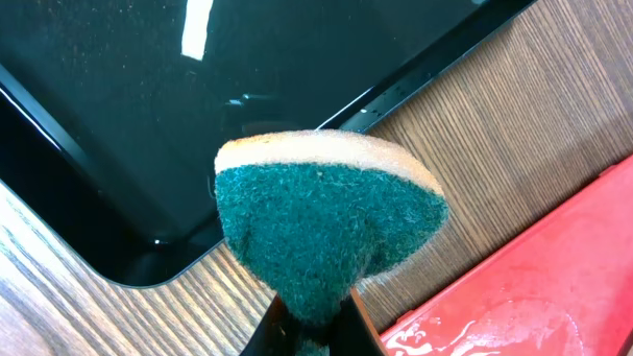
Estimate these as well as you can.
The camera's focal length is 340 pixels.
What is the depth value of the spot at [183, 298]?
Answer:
The spot at [183, 298] sits 19.9 cm from the camera.
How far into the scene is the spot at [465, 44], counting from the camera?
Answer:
The range from the camera to the spot at [465, 44] is 16.7 cm.
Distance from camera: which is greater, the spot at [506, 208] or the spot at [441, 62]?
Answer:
Depth comparison of the spot at [506, 208] and the spot at [441, 62]: the farther is the spot at [506, 208].
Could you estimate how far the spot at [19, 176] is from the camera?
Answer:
The distance between the lens and the spot at [19, 176] is 13.7 cm.
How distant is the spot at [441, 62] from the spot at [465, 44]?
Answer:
Going straight from the spot at [465, 44] to the spot at [441, 62] covers 1.5 cm.
